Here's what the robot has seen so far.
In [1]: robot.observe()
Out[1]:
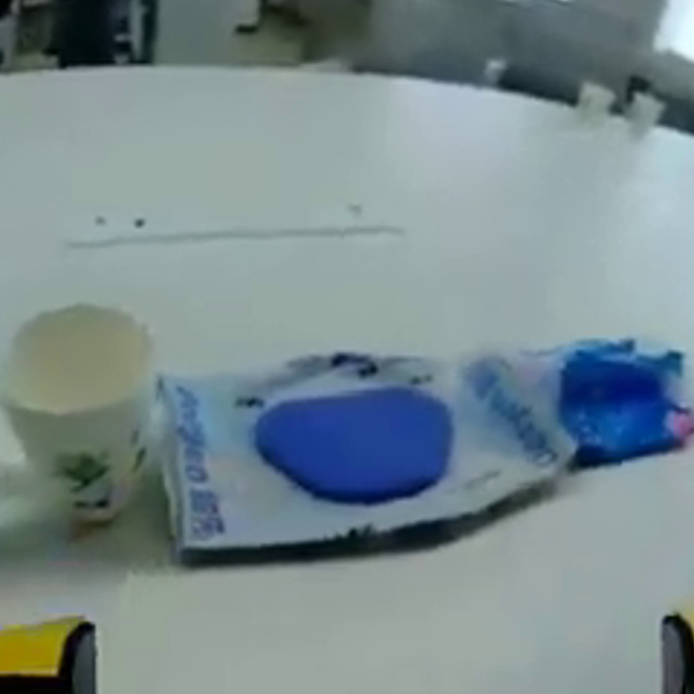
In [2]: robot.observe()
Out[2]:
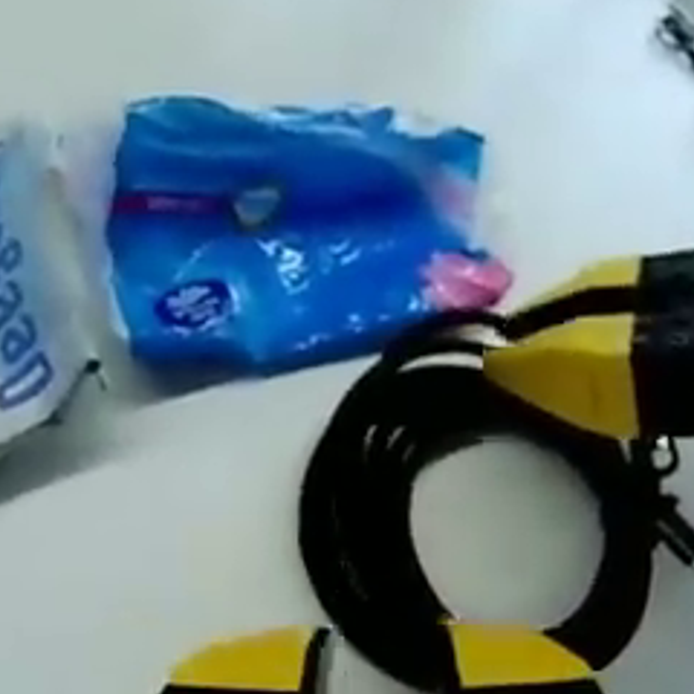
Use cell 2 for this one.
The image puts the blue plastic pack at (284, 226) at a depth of 17.9 centimeters.
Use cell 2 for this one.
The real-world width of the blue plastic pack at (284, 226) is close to 7.3 centimeters.
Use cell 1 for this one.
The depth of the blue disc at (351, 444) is 31.5 centimeters.
